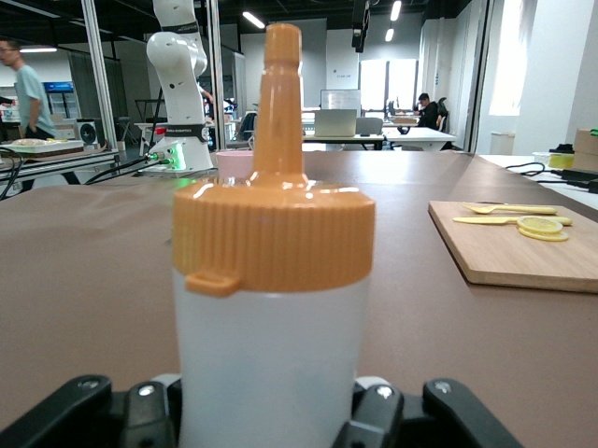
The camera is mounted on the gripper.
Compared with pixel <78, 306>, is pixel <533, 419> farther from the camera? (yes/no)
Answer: no
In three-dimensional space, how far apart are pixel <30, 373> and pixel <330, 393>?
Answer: 27.8 cm
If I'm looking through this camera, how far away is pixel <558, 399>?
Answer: 23.8 cm
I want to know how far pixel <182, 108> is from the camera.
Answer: 107.4 cm
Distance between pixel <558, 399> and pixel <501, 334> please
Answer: 7.3 cm
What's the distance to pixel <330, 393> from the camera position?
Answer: 9.1 cm
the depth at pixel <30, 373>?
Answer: 26.4 cm
